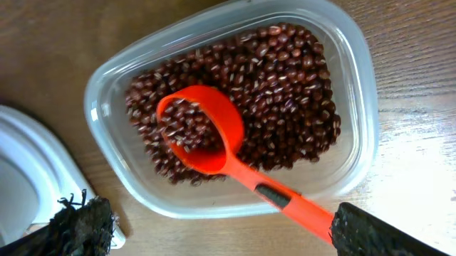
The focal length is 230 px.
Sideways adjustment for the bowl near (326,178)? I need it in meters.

0.059 meters to the right

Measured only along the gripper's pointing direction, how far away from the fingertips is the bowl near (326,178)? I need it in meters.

0.039 meters

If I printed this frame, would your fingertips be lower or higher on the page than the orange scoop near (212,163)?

lower

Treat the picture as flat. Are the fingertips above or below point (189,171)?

below

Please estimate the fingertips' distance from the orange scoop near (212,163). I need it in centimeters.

6.6 centimeters

